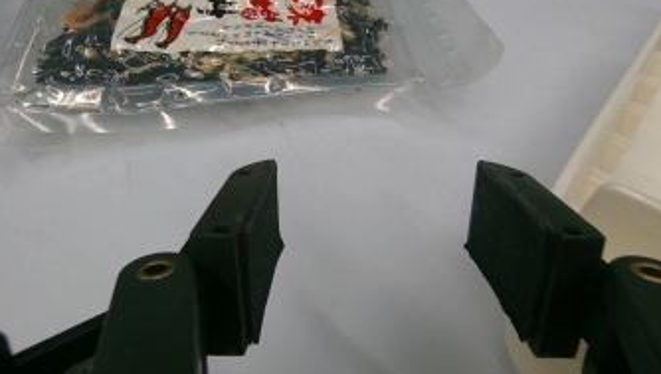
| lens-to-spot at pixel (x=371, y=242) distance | 173 mm |
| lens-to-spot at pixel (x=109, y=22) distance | 225 mm |
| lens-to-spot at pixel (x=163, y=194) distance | 191 mm |
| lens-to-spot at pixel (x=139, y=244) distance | 175 mm |
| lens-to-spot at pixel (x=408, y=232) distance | 175 mm |
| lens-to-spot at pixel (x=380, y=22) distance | 250 mm |
